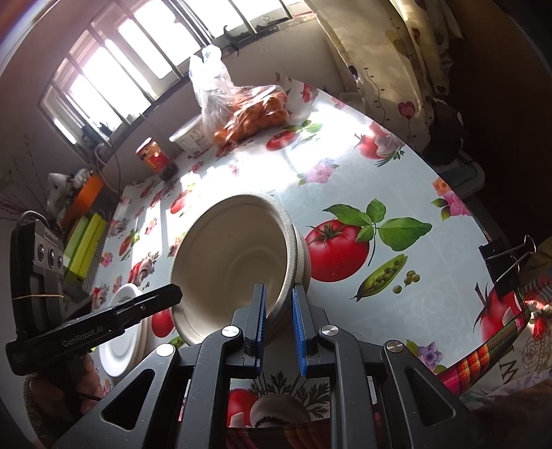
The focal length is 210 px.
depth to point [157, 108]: 57.7 cm
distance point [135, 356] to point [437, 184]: 43.2 cm
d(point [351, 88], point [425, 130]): 34.5 cm
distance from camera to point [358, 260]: 18.0 cm
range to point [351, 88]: 56.6 cm
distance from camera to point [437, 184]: 16.9 cm
